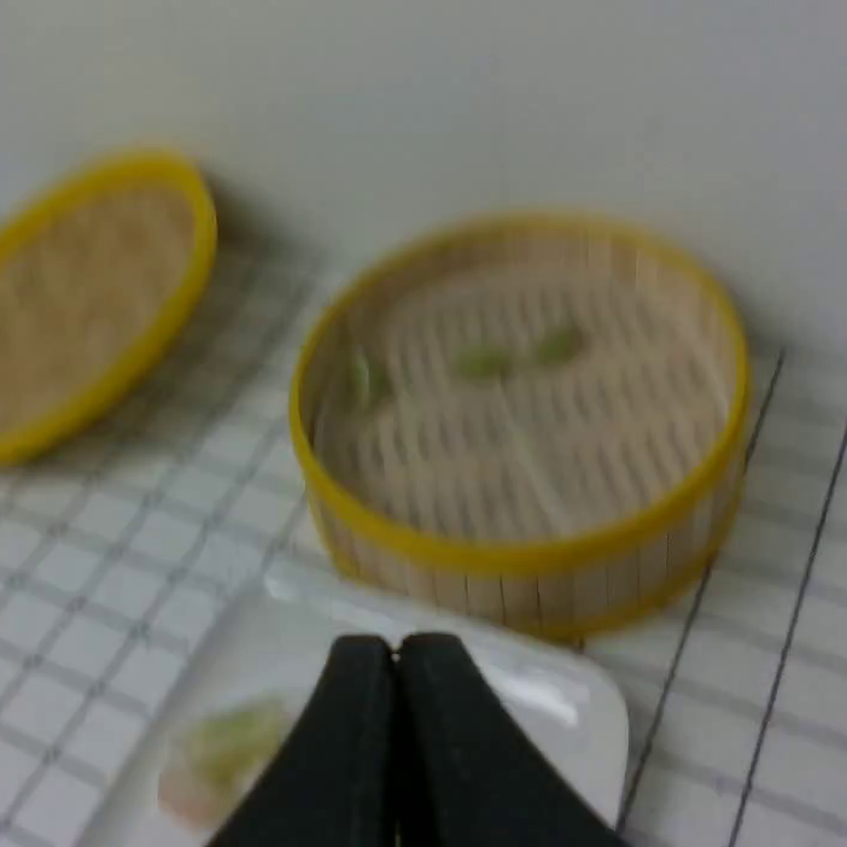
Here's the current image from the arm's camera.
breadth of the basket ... 0.263 metres
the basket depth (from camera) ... 0.539 metres
